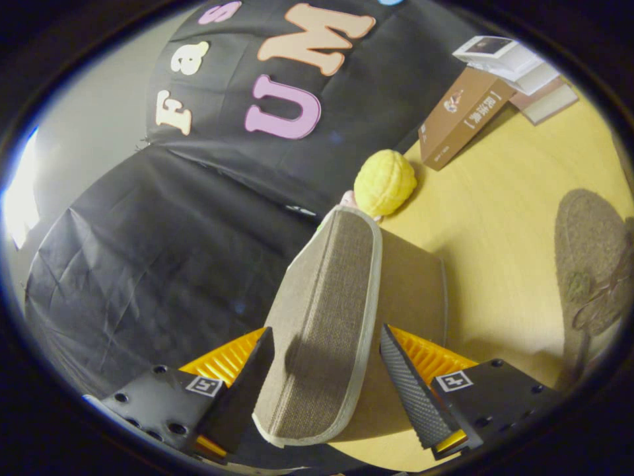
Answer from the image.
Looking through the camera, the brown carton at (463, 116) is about 240 mm away.
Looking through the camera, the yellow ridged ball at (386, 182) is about 397 mm away.
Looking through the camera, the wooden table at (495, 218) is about 205 mm away.
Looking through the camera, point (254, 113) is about 729 mm away.
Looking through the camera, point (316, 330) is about 129 mm away.
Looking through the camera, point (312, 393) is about 100 mm away.
